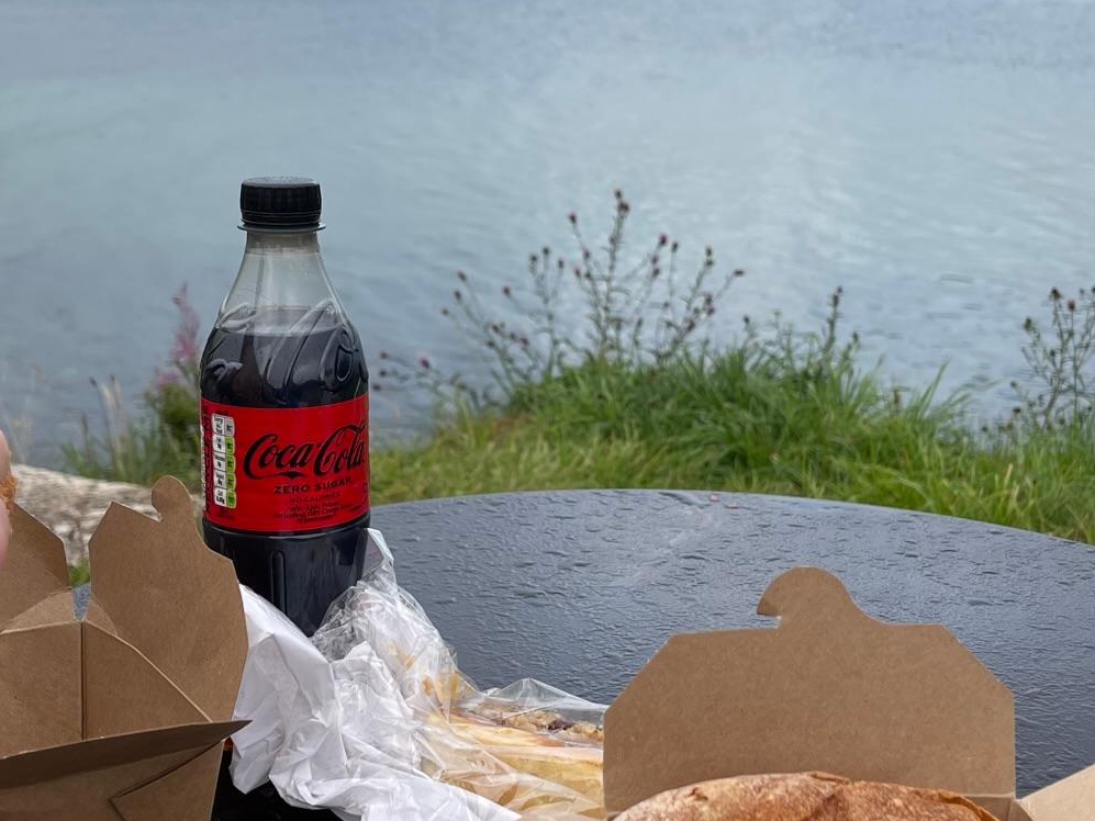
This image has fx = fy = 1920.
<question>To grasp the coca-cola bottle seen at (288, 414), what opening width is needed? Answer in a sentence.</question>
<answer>To grasp the coca-cola bottle seen at (288, 414), the gripper must open about 61 millimeters.</answer>
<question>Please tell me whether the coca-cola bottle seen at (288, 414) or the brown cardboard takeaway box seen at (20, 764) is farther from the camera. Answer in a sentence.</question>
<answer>Ranking the coca-cola bottle seen at (288, 414) and the brown cardboard takeaway box seen at (20, 764) by depth, the farther comes out as the coca-cola bottle.</answer>
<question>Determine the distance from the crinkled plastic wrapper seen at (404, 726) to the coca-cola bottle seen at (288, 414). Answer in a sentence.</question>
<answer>As the crow flies, the crinkled plastic wrapper seen at (404, 726) to the coca-cola bottle seen at (288, 414) is 127 millimeters.</answer>
